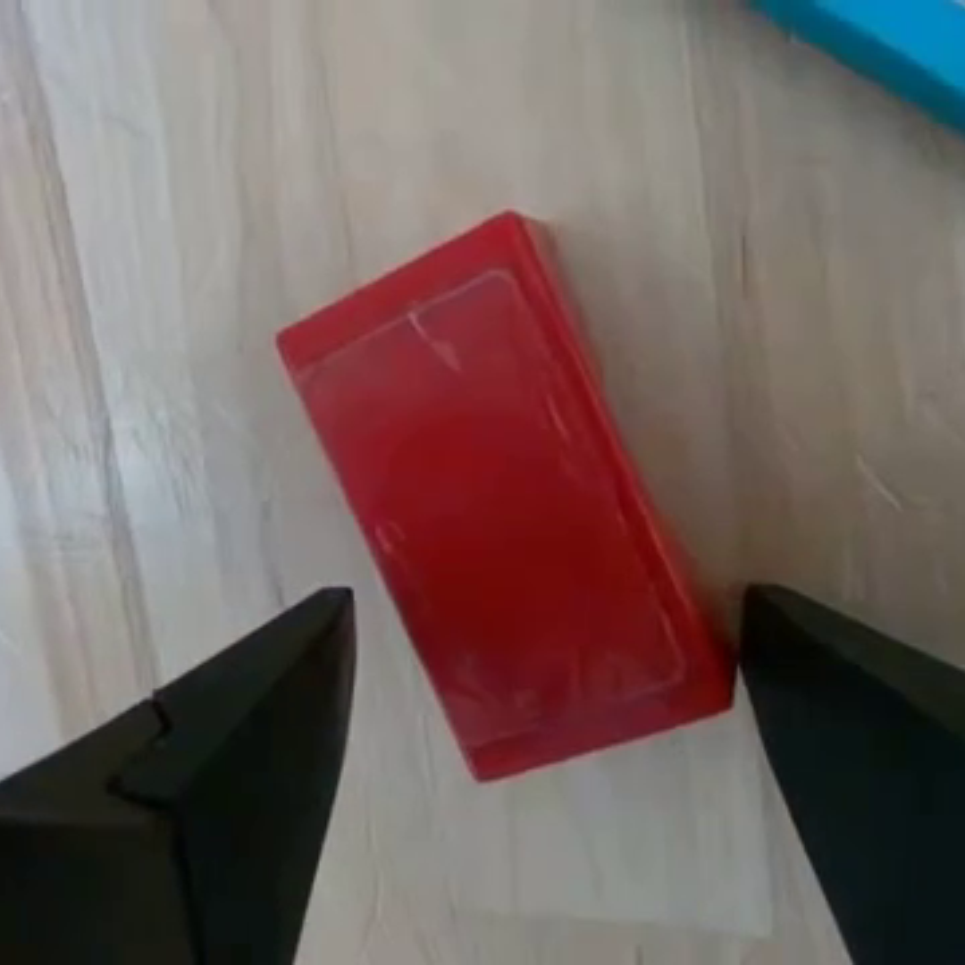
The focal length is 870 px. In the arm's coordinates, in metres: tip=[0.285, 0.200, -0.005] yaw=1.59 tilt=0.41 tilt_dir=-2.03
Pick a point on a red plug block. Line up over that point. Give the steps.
Red plug block: pixel (574, 655)
Spot straight below the gripper: (563, 625)
Error right in the picture ≈ 0.004 m
Error up in the picture ≈ 0.000 m
Picture right, in the arm's axes = (cos(yaw), sin(yaw)) = (cos(1.59), sin(1.59)) = (-0.019, 1.000)
Picture up, in the arm's axes = (-sin(yaw), cos(yaw)) = (-1.000, -0.019)
Move = error right · picture right + error up · picture up = 0.004 · (-0.019, 1.000) + 0.000 · (-1.000, -0.019) = (0.000, 0.004) m
Goal = tip + move = (0.285, 0.200) + (0.000, 0.004) = (0.285, 0.204) m
Distance to move = √(0.000² + 0.004²) = 0.004 m
Already lined up (within 0.02 m)? 0.004 < 0.02, so yes
